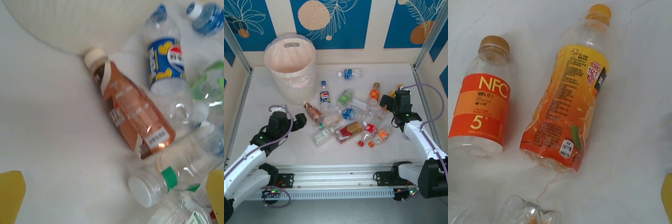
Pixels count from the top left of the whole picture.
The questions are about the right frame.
Distance from the fingertips to the orange-label bottle at pixel (481,107): 155 mm.
